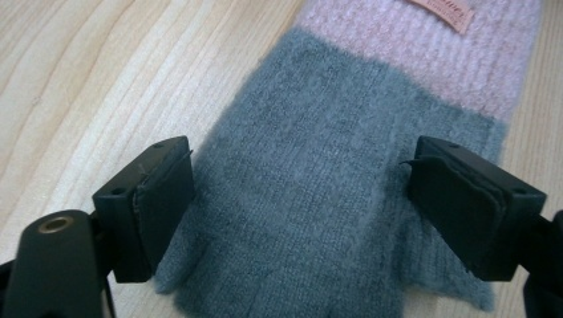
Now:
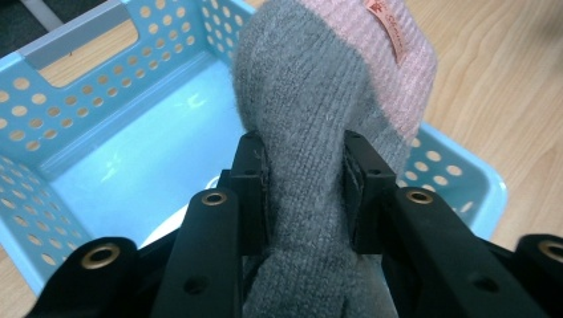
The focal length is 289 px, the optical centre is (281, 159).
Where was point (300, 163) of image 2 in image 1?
moved
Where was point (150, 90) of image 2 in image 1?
out of view
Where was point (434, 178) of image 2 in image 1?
out of view
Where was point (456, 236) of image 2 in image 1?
on the gripper
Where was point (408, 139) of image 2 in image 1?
moved
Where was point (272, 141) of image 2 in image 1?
moved
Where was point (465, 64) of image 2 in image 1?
[114, 12]
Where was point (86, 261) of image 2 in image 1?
on the gripper
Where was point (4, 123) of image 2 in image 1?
out of view
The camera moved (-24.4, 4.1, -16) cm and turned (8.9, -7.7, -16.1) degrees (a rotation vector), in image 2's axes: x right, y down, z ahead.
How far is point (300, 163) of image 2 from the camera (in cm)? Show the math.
In image 1: it moved, so can't triangulate
Estimated depth ≈ 9.3 cm
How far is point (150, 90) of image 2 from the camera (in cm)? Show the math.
In image 1: out of view, so can't triangulate
Estimated depth ≈ 28.4 cm
